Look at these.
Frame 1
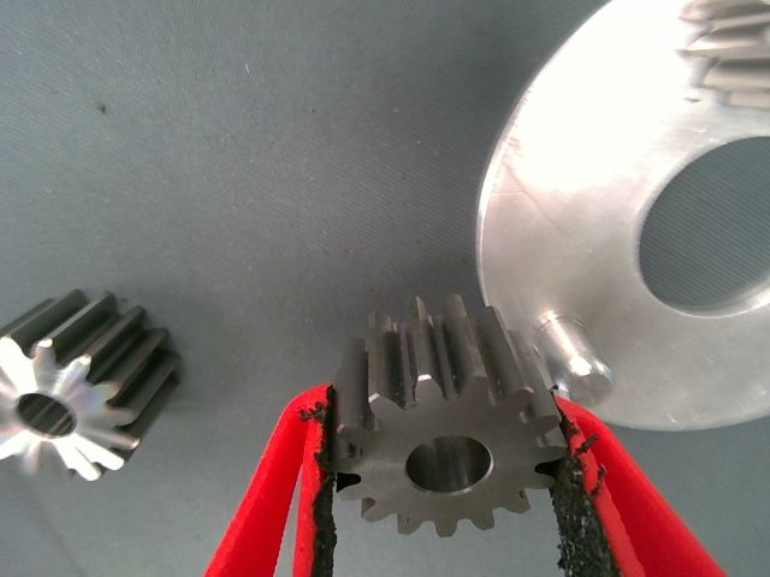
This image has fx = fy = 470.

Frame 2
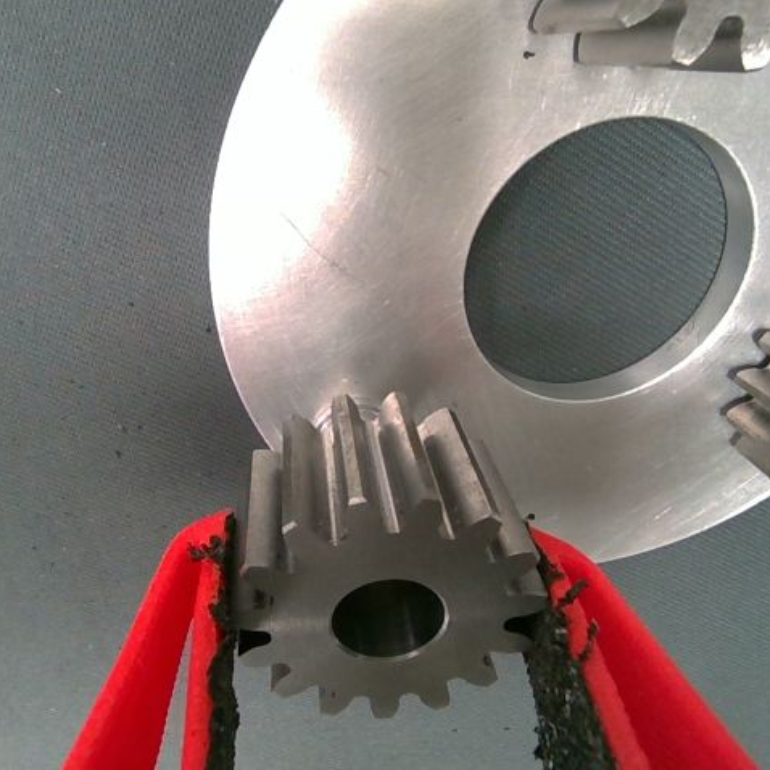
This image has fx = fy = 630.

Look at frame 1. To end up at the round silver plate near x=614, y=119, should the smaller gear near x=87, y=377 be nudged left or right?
right

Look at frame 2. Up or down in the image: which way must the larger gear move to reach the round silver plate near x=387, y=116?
up

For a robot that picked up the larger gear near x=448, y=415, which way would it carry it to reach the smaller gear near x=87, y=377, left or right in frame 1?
left

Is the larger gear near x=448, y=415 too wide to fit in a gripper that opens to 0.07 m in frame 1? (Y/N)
N

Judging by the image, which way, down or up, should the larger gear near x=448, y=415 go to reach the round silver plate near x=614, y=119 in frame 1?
up

